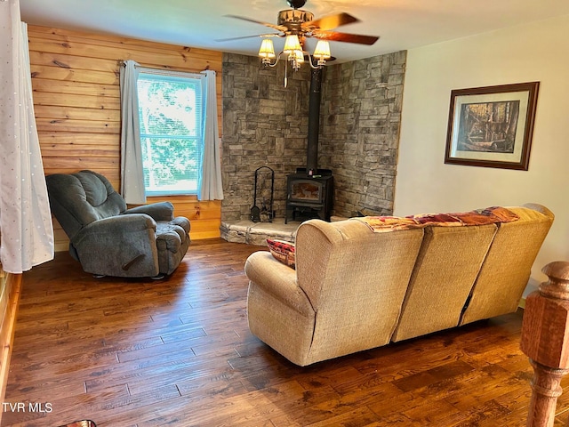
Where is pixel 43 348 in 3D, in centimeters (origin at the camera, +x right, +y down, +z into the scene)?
(-157, 87, 279)

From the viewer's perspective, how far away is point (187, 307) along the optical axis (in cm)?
359

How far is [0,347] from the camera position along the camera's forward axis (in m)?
2.36

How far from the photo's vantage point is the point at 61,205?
4125 millimetres

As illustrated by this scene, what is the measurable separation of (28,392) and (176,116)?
153 inches

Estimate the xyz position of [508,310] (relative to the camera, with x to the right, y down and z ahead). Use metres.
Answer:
(1.76, 0.76, 3.39)

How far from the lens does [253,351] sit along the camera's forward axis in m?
2.87

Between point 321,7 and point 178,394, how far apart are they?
309 cm

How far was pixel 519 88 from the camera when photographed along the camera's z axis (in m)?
3.87

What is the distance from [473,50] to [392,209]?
1978 millimetres

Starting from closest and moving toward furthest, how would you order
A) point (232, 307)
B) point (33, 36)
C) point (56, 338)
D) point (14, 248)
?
point (14, 248)
point (56, 338)
point (232, 307)
point (33, 36)

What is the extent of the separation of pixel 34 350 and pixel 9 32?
1.90 metres

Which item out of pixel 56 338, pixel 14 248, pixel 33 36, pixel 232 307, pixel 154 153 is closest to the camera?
pixel 14 248

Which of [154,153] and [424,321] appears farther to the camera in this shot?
[154,153]

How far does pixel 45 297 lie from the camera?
3.64m

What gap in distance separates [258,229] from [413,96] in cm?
252

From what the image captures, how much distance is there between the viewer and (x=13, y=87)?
2096 millimetres

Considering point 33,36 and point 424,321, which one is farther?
point 33,36

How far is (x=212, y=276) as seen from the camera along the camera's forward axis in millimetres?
4387

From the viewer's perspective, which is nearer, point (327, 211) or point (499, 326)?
point (499, 326)

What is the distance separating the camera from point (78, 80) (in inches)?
192

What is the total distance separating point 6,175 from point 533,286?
161 inches

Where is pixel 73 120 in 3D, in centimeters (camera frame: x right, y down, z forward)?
(-241, -106, 491)
